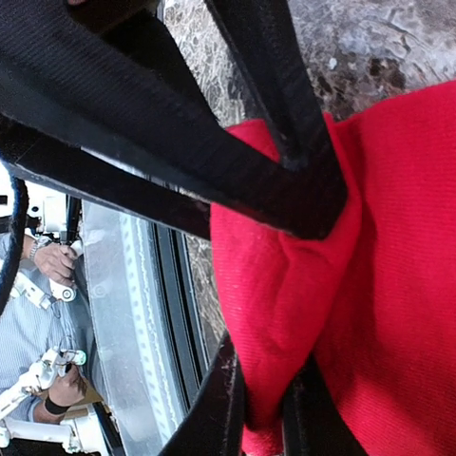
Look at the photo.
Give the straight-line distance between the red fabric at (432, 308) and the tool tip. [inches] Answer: 1.7 inches
